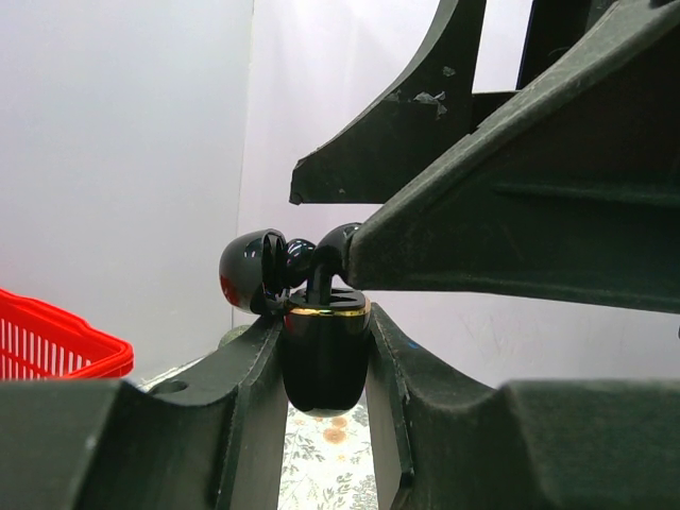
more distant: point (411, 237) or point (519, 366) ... point (519, 366)
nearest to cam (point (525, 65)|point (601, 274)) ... point (601, 274)
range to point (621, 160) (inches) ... 3.4
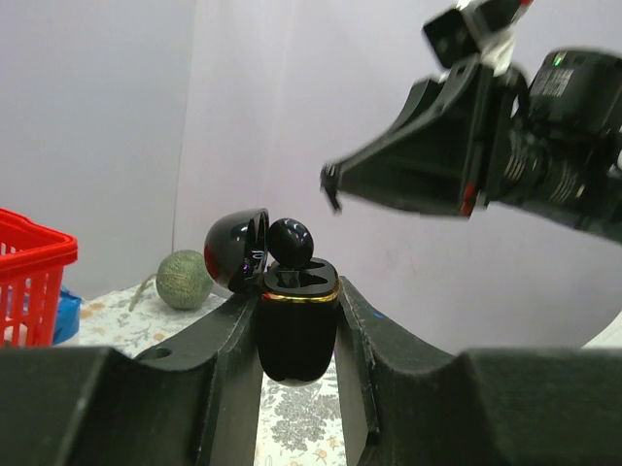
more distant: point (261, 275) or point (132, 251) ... point (132, 251)
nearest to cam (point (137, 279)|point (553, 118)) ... point (553, 118)
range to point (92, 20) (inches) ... 26.1
